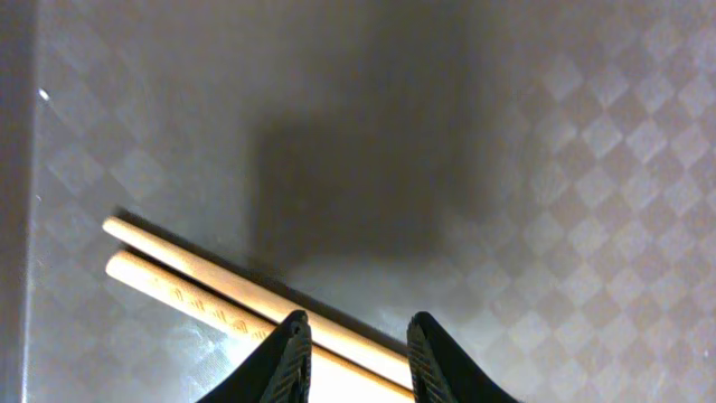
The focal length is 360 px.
Input: What's the camera depth reading for the surface at (384,346), in cm? Round it. Number only.
Output: 12
Input: Under 20 cm from the camera, the surface at (223,319)? Yes or no?
Output: Yes.
Input: What's the distance from my viewpoint to the surface at (423,36), in cm? Round it. Number only.
Output: 12
Input: From the camera's point of view, is the surface at (73,128) more than 20 cm away? Yes or no?
Output: No.
Input: Estimate the real-world distance between the surface at (125,204) and the surface at (462,230). Answer in cm. Round it. Number only.
Output: 11
Input: What's the distance between the surface at (423,36) and the surface at (73,128), in cm? Round it. Number only.
Output: 11
Input: Say the depth of the surface at (125,204). Answer in cm. Round it. Number only.
Output: 11
